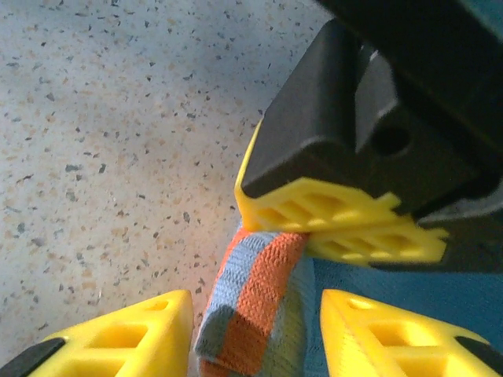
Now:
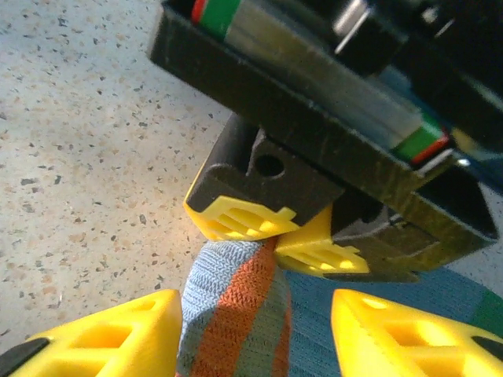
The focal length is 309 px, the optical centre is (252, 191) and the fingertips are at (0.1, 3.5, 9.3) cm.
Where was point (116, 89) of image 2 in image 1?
[166, 76]
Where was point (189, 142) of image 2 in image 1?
[237, 138]
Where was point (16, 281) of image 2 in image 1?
[56, 273]
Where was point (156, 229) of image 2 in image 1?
[200, 229]
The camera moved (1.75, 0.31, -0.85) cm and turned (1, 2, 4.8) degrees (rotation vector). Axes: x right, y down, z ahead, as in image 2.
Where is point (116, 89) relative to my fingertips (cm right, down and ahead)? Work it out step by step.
In image 1: (166, 76)
Lens distortion: small
With the camera's turn undone = (166, 76) rotated by (-1, -2, -4.8) degrees = (146, 89)
Parallax in x = 146 − 116 = 30 px
Pixels from centre = 146 − 252 = -106 px
Depth = (focal length × move right − pixels from centre × move ahead) / parallax = (309 × 1.75 − (-106) × (-0.85)) / 30 = (540.75 − 90.1) / 30 = 450.65 / 30 = 15.0 cm
Right of the camera = (x − centre x) × depth / focal length = (116 − 252) × 15.0 / 309 = -6.6 cm
Down from the camera = (y − centre y) × depth / focal length = (89 − 191) × 15.0 / 309 = -5.0 cm
From the fingertips = (right, down, depth) − fingertips = (-6.6, -5.0, 15.0) − (0.1, 3.5, 9.3) = (-6.7, -8.5, 5.7) cm
Is that point where the fingertips would close? no
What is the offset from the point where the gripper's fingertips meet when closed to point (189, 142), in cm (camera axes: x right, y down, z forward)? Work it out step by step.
In image 1: (237, 138)
Lens distortion: small
With the camera's turn undone = (237, 138) rotated by (-1, -2, -4.8) degrees = (222, 145)
Parallax in x = 222 − 189 = 33 px
Pixels from centre = 222 − 252 = -30 px
Depth = (focal length × move right − pixels from centre × move ahead) / parallax = (309 × 1.75 − (-30) × (-0.85)) / 33 = (540.75 − 25.5) / 33 = 515.25 / 33 = 15.6 cm
Right of the camera = (x − centre x) × depth / focal length = (189 − 252) × 15.6 / 309 = -3.2 cm
Down from the camera = (y − centre y) × depth / focal length = (142 − 191) × 15.6 / 309 = -2.5 cm
From the fingertips = (right, down, depth) − fingertips = (-3.2, -2.5, 15.6) − (0.1, 3.5, 9.3) = (-3.3, -6.0, 6.3) cm
Is that point where the fingertips would close? no
